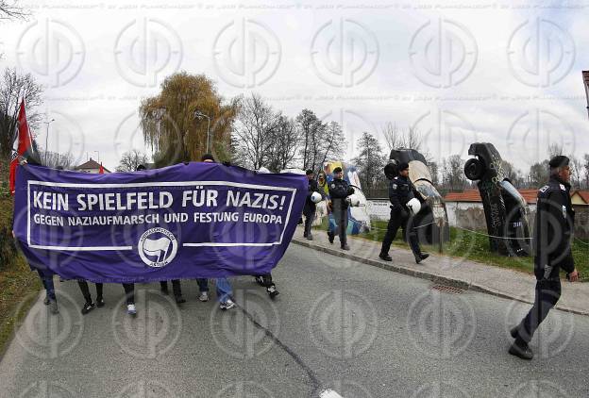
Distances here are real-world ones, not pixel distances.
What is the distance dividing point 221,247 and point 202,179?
91 cm

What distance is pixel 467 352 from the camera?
4391 millimetres

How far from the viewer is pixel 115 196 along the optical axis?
553cm

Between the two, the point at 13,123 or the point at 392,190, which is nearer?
the point at 392,190

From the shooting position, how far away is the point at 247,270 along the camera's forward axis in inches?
224

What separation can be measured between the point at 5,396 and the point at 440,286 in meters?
6.07

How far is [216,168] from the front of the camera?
18.5 feet

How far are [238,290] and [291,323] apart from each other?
1.85 metres

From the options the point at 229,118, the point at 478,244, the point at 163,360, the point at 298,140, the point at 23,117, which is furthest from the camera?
the point at 298,140

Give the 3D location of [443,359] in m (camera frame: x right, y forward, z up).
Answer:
(1.43, 4.21, -1.55)

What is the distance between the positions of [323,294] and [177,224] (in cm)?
246

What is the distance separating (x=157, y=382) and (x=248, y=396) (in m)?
0.88

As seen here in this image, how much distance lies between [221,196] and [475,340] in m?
3.43

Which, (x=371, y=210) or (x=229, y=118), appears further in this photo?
(x=229, y=118)

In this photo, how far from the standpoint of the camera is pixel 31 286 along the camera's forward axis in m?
7.60

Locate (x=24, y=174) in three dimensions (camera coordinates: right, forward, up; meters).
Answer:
(-3.39, 5.48, 0.31)

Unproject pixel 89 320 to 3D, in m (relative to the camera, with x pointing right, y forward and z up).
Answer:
(-2.60, 5.55, -1.54)

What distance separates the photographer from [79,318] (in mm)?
5629

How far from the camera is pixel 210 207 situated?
18.5ft

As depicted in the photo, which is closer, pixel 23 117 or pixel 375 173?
pixel 23 117

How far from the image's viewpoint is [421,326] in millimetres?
5133

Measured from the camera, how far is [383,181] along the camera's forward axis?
2311 inches

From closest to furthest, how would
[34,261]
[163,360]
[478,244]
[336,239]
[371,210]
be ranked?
1. [163,360]
2. [34,261]
3. [478,244]
4. [336,239]
5. [371,210]
